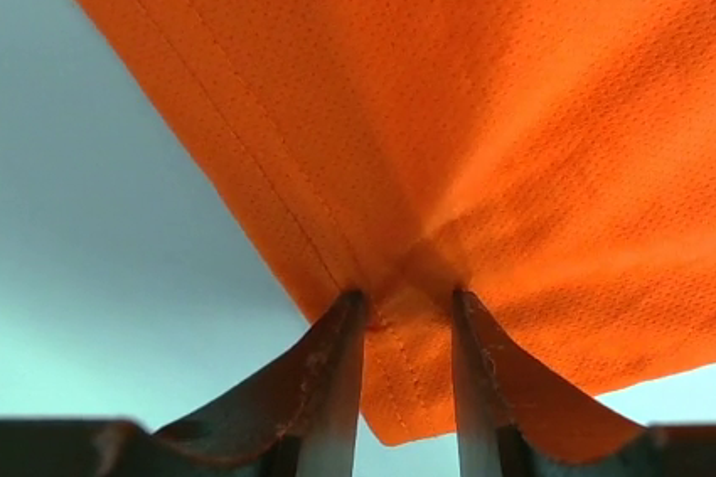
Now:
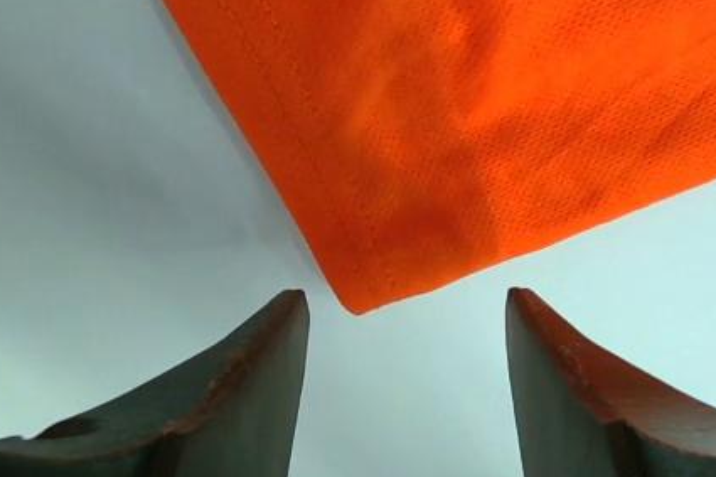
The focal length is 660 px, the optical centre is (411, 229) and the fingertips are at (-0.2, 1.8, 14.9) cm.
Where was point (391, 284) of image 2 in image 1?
[429, 423]
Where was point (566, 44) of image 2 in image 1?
[628, 240]
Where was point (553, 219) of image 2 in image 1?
[598, 378]
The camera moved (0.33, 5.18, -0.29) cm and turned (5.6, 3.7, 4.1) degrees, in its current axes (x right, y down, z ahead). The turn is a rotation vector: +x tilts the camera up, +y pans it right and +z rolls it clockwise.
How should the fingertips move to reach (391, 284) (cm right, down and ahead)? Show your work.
In image 1: (429, 423)
Lens distortion: small
With the camera's turn undone = (429, 423) rotated by (-5.6, -3.7, -4.1) degrees = (403, 495)
Shift in y = 495 - 284 = 211 px
Pixels from centre = 495 - 229 = 266 px
Depth = (focal length * move down - pixels from centre * move ahead) / shift = (660 * 5.18 - 266 * (-0.29)) / 211 = (3418.8 - (-77.14)) / 211 = 3495.94 / 211 = 16.6 cm
Right of the camera = (x - centre x) * depth / focal length = (391 - 411) * 16.6 / 660 = -0.5 cm
Down from the camera = (y - centre y) * depth / focal length = (284 - 229) * 16.6 / 660 = 1.4 cm
Offset = (right, down, depth) - fingertips = (-0.5, 1.4, 16.6) - (-0.2, 1.8, 14.9) = (-0.3, -0.4, 1.7) cm
If I closed now, would that point be between the fingertips? maybe
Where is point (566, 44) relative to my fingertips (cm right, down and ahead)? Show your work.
In image 1: (628, 240)
Lens distortion: small
With the camera's turn undone = (628, 240) rotated by (-5.6, -3.7, -4.1) degrees = (585, 290)
Shift in y = 290 - 44 = 246 px
Pixels from centre = 290 - 229 = 61 px
Depth = (focal length * move down - pixels from centre * move ahead) / shift = (660 * 5.18 - 61 * (-0.29)) / 246 = (3418.8 - (-17.69)) / 246 = 3436.49 / 246 = 14.0 cm
Right of the camera = (x - centre x) * depth / focal length = (566 - 411) * 14.0 / 660 = 3.3 cm
Down from the camera = (y - centre y) * depth / focal length = (44 - 229) * 14.0 / 660 = -3.9 cm
Offset = (right, down, depth) - fingertips = (3.3, -3.9, 14.0) - (-0.2, 1.8, 14.9) = (3.5, -5.7, -0.9) cm
If I closed now, would that point be between the fingertips? no
